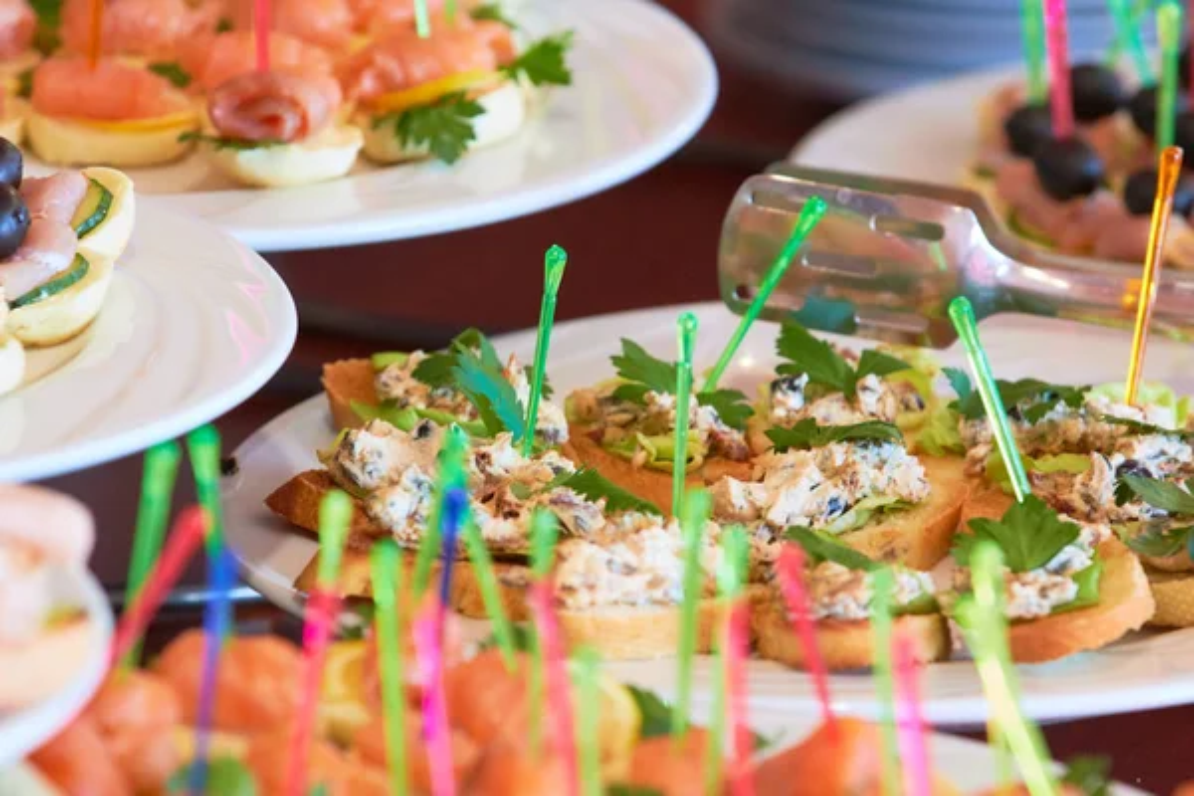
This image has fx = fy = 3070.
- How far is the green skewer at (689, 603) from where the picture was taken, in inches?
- 26 in
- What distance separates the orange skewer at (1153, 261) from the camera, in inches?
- 36 in
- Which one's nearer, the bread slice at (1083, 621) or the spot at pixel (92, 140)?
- The bread slice at (1083, 621)
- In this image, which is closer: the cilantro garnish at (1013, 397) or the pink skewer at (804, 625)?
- The pink skewer
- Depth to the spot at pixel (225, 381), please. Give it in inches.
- 30 in
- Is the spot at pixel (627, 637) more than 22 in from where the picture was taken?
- Yes
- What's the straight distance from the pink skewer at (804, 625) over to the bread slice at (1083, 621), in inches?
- 6 in
